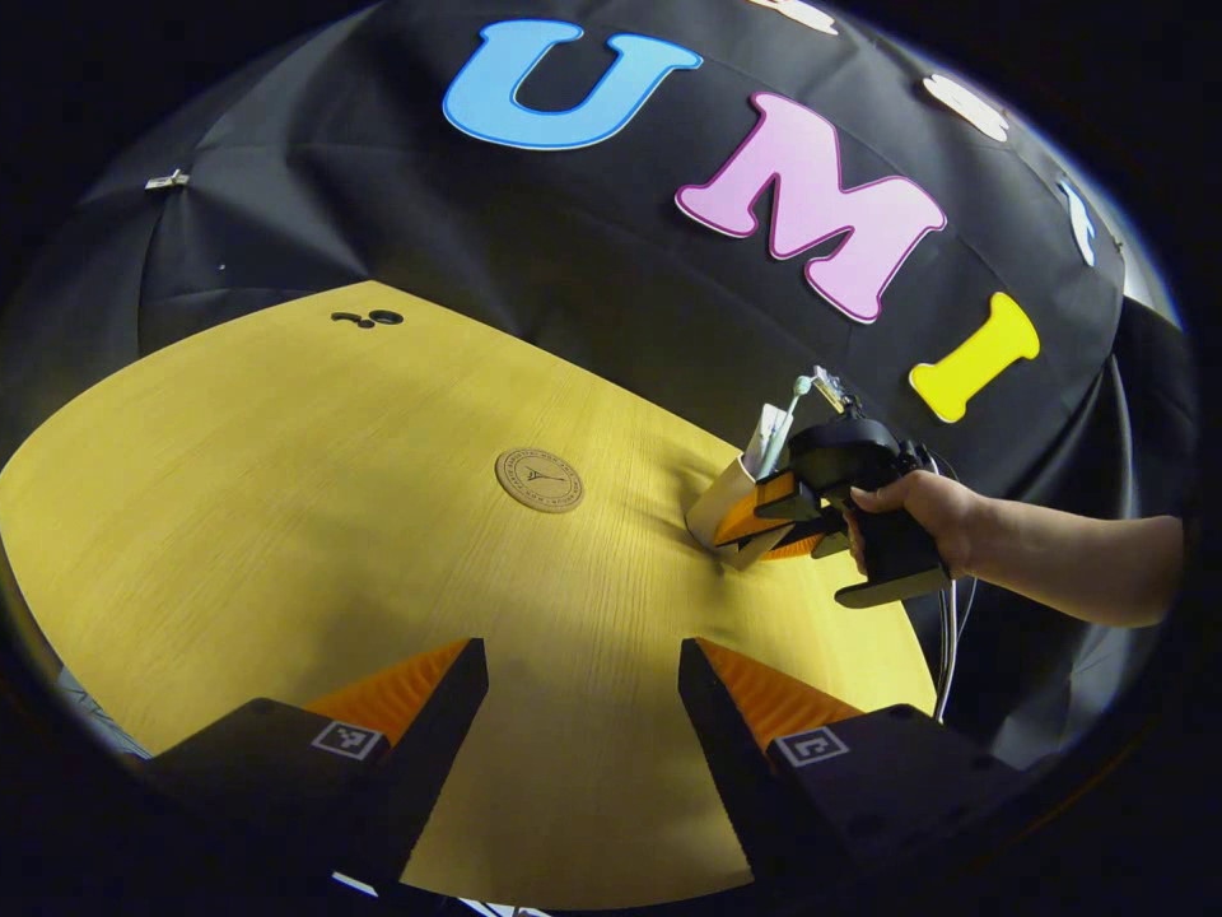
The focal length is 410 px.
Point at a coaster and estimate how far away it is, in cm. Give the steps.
Location: (537, 475)
Endpoints: (497, 458), (580, 500)
Size in pixels = sqrt((580 - 497)^2 + (500 - 458)^2) = 93 px
True size: about 9.2 cm
Depth = focal length * true size / size in pixels = 410 * 9.2 / 93 = 40.6 cm
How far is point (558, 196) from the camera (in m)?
0.43
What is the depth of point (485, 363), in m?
0.52
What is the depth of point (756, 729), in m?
0.08
